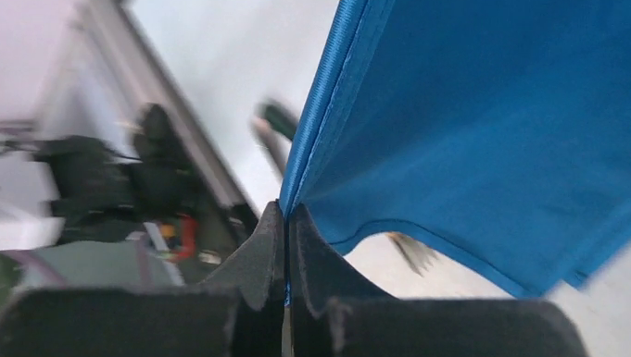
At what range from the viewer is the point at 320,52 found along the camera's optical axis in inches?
12.88

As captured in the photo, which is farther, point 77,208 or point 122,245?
point 122,245

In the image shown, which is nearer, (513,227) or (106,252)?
(513,227)

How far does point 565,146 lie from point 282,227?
193mm

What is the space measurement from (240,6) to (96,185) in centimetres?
20.8

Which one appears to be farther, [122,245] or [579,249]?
[122,245]

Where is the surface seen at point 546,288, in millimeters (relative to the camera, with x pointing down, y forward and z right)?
(67, 254, 141)

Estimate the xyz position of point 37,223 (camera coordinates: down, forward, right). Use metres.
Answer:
(0.033, 0.279, -0.203)

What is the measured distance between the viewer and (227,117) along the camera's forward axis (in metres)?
0.390

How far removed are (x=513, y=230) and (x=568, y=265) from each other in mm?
34

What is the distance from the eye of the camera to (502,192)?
247mm

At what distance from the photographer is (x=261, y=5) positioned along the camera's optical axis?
354 millimetres

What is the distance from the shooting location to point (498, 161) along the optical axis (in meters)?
0.240

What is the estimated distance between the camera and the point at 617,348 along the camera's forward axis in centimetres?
24.0

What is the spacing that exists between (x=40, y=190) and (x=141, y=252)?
221 mm

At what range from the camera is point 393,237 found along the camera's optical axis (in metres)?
0.307

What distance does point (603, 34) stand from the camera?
20.9 centimetres

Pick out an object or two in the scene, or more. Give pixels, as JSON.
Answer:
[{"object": "napkin", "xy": [498, 108]}]
